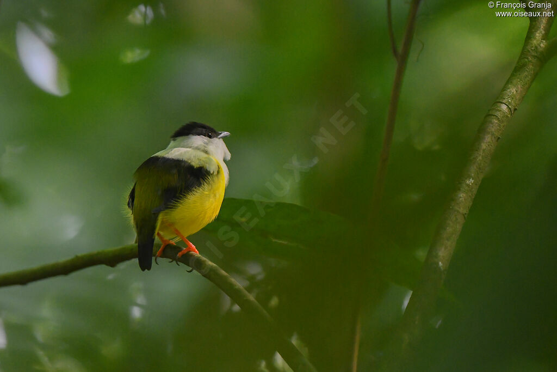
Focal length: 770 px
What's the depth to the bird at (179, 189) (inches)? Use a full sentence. The camera is separated from the bird at (179, 189) by 18.9 inches.
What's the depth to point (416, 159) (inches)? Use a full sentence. The camera is separated from point (416, 159) by 15.1 inches.
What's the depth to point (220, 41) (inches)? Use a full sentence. The camera is separated from point (220, 41) by 22.2 inches.
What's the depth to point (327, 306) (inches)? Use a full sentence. The camera is separated from point (327, 306) by 12.6 inches.
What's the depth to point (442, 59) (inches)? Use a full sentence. The camera is separated from point (442, 59) by 18.6 inches.
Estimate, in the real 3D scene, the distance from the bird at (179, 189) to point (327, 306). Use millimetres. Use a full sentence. Point (327, 306) lies at a distance from the bird at (179, 189) of about 186 millimetres.
